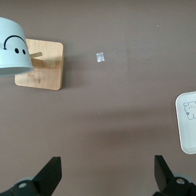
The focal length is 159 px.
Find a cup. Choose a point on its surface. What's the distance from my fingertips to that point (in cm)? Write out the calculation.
Where the fingertips would meet: pixel (109, 159), depth ≈ 16.4 cm
Cup: pixel (5, 49), depth ≈ 26.3 cm
Forward = object depth - fingertip depth = 26.3 - 16.4 = 9.9 cm
Right of the fingertips ≈ -18.0 cm
Down from the fingertips ≈ -14.7 cm
Straight-line distance = √(forward² + right² + down²) = √(9.9² + (-18.0)² + (-14.7)²) = 25.3 cm
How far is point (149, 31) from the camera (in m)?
0.52
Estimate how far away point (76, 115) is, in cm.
55.7
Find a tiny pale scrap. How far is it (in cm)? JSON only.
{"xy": [100, 57], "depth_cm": 53.1}
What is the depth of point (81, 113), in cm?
55.6
